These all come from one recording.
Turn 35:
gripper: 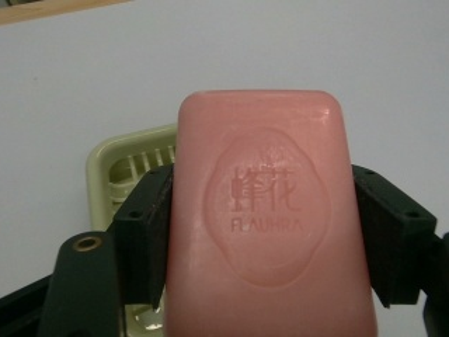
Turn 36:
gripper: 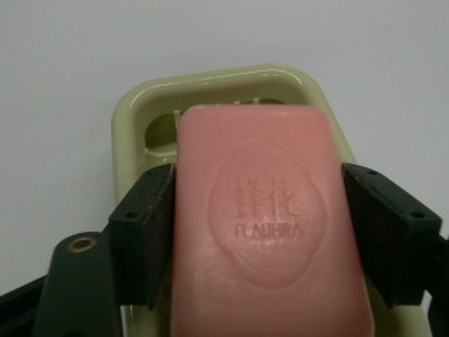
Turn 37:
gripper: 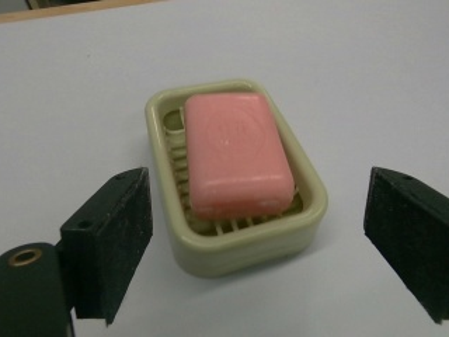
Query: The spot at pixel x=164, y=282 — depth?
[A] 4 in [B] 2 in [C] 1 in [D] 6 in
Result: D
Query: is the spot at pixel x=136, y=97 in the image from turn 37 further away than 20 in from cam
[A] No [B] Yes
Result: A
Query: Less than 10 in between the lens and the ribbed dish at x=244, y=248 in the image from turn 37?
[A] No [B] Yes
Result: B
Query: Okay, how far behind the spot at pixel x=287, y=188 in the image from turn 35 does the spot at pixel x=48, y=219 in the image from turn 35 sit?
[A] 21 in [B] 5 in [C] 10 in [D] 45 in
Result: B
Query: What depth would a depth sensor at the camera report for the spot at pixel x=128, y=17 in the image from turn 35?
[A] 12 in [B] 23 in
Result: A
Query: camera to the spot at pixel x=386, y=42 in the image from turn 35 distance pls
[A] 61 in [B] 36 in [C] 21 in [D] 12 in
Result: D
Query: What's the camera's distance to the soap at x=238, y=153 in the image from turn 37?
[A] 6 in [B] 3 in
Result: A
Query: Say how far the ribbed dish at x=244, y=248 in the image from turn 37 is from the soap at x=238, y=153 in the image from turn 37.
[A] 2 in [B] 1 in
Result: A
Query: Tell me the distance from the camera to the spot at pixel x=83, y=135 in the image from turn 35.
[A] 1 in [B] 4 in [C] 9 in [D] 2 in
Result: C
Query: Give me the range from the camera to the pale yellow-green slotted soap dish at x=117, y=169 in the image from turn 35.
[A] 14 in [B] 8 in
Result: B
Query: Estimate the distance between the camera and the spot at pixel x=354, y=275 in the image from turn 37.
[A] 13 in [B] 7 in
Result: B
